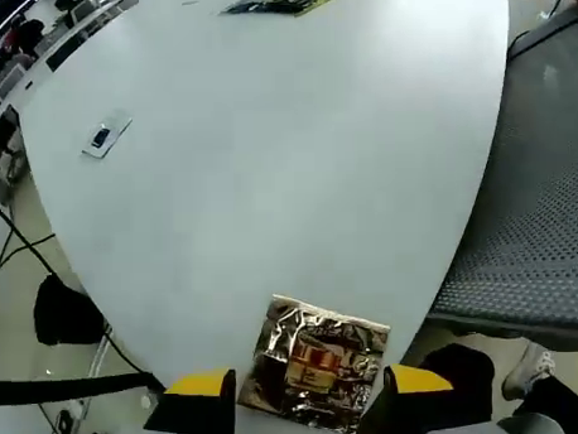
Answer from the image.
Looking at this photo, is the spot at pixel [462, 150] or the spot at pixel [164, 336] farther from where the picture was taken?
the spot at pixel [462, 150]
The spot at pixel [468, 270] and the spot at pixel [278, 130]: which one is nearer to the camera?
the spot at pixel [468, 270]
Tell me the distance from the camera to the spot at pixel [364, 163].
0.163 metres
